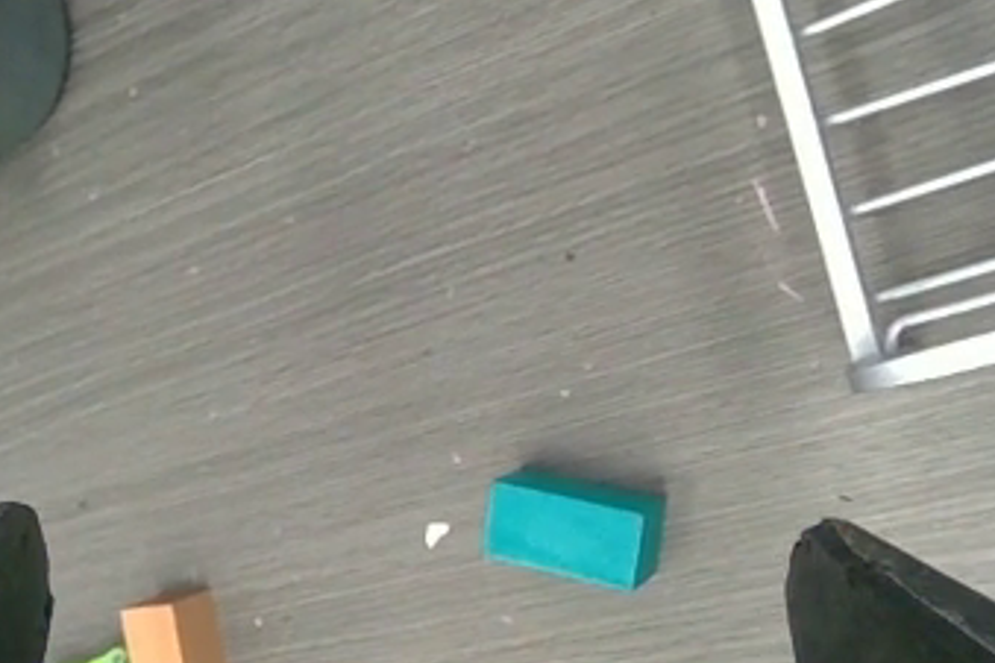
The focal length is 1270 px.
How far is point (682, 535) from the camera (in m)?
0.40
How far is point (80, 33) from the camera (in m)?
0.47
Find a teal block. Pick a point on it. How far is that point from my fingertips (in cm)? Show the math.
Where the fingertips would meet: pixel (413, 548), depth ≈ 14.9 cm
Teal block: pixel (570, 526), depth ≈ 38.6 cm
Ahead = object depth − fingertip depth = 38.6 − 14.9 = 23.7 cm
Right of the fingertips ≈ 4.3 cm
Down from the fingertips ≈ 2.2 cm
Distance = √(ahead² + right² + down²) = √(23.7² + 4.3² + 2.2²) = 24.2 cm
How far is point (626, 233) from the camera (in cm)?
39.4
